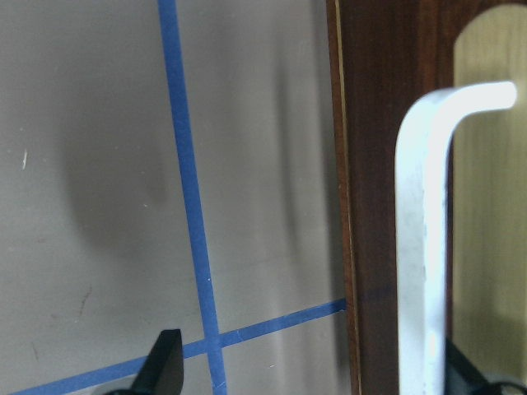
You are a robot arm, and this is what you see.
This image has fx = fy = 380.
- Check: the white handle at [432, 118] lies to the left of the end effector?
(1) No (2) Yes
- 1
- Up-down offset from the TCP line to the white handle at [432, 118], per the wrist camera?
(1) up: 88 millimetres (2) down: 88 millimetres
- 1
